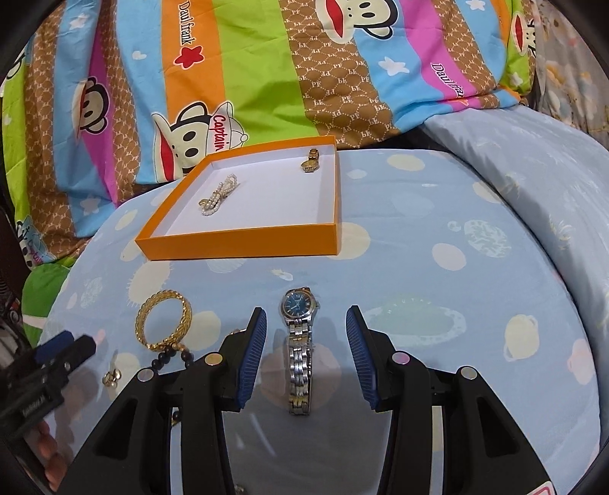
**I'm trying to tell which is farther from the camera, the spot at (308, 129) or the orange tray at pixel (244, 241).**
the spot at (308, 129)

**How far from the camera would you say the spot at (207, 195) is?**
298 millimeters

**Does the spot at (393, 207) fall at a range of less than 340 millimeters from the camera? Write 1 for yes and 0 for no.**
1

